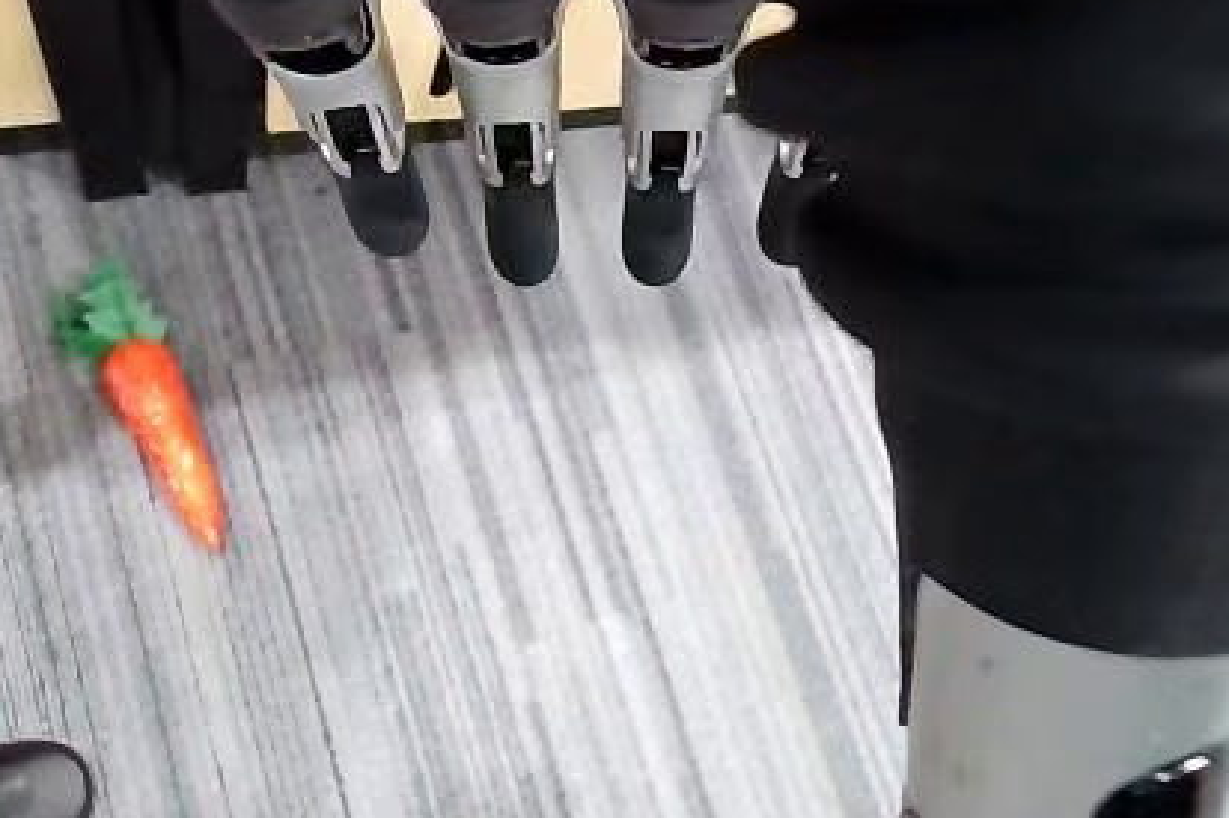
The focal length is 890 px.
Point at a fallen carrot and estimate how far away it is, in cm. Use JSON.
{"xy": [165, 417], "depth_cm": 58.9}
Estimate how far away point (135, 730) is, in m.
0.564
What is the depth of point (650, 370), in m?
0.755
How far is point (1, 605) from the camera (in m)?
0.559
